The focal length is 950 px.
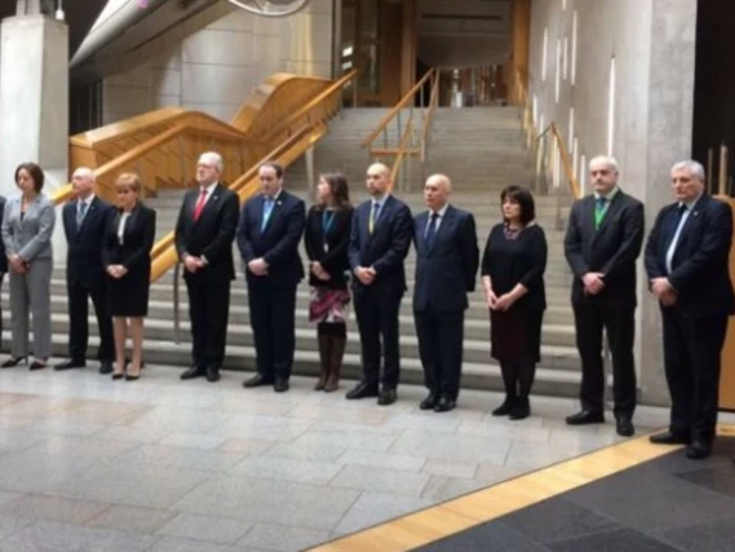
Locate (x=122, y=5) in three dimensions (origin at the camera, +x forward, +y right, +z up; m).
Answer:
(13.61, -3.54, 3.91)

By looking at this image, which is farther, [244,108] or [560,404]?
[244,108]

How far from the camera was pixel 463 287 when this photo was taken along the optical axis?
6198 mm

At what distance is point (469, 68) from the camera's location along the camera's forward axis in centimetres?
3938

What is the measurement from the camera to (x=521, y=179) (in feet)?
48.5

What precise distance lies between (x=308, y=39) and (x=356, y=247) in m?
13.1

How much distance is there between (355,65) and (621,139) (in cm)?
1902

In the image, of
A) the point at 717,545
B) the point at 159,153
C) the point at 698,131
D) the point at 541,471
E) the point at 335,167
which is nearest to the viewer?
the point at 717,545

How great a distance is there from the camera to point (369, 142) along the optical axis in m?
13.0

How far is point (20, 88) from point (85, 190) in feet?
10.5

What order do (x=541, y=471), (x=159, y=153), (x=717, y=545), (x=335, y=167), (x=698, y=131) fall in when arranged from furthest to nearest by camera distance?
(x=335, y=167), (x=159, y=153), (x=698, y=131), (x=541, y=471), (x=717, y=545)

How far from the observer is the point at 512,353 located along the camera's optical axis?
6017 mm

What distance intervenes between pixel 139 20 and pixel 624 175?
30.6 ft

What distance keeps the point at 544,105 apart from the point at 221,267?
1050cm

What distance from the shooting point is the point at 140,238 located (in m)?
6.94

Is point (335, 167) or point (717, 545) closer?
point (717, 545)

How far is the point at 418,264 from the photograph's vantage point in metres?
6.30

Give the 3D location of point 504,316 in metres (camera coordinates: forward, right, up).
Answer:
(6.02, 0.86, -0.26)

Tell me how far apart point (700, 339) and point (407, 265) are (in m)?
4.19

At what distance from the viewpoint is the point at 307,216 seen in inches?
267

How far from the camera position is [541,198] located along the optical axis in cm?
1132

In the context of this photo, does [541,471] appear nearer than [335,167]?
Yes

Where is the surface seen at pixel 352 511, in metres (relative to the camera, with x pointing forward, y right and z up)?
(4.13, -0.07, -1.02)
